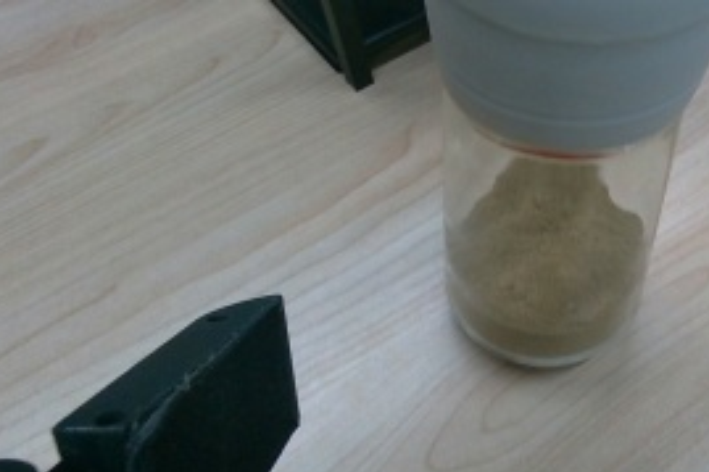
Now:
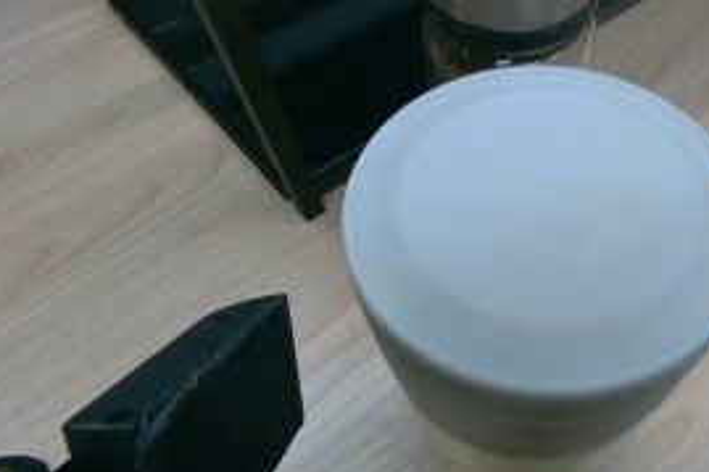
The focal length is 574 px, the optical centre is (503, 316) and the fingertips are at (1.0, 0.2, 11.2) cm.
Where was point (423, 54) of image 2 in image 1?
out of view
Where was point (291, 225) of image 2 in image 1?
[341, 93]
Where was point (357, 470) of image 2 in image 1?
[393, 297]
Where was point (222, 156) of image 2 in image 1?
[278, 34]
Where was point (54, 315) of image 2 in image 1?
[121, 159]
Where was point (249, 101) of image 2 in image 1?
out of view
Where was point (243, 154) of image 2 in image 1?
[298, 32]
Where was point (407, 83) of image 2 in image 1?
out of view
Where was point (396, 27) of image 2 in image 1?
out of view
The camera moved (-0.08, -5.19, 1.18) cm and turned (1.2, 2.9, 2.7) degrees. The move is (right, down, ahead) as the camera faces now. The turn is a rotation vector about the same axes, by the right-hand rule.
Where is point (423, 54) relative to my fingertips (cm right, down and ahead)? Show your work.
Match in image 1: out of view, so can't triangulate
Estimated depth ≈ 28.4 cm
Right of the camera = (x − centre x) × depth / focal length = (423 − 503) × 28.4 / 574 = -4.0 cm
Down from the camera = (y − centre y) × depth / focal length = (54 − 316) × 28.4 / 574 = -13.0 cm
Offset = (right, down, depth) − fingertips = (-4.0, -13.0, 28.4) − (1.0, 0.2, 11.2) = (-5.0, -13.2, 17.2) cm
Is that point where the fingertips would close? no
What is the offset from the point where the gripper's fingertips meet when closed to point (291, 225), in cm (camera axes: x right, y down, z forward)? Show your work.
Match in image 1: (341, 93)
Lens distortion: small
Corrected for the turn = (341, 93) rotated by (-1.2, -2.9, -2.7) degrees = (300, 112)
Parallax in y = 112 − 225 = -113 px
Pixels from centre = 112 − 316 = -204 px
Depth = (focal length × move down − pixels from centre × move ahead) / parallax = (574 × (-5.19) − (-204) × 1.18) / (-113) = (-2979.06 − (-240.72)) / (-113) = -2738.34 / (-113) = 24.2 cm
Right of the camera = (x − centre x) × depth / focal length = (291 − 503) × 24.2 / 574 = -8.9 cm
Down from the camera = (y − centre y) × depth / focal length = (225 − 316) × 24.2 / 574 = -3.8 cm
Offset = (right, down, depth) − fingertips = (-8.9, -3.8, 24.2) − (1.0, 0.2, 11.2) = (-9.9, -4.0, 13.0) cm
Is that point where the fingertips would close? no
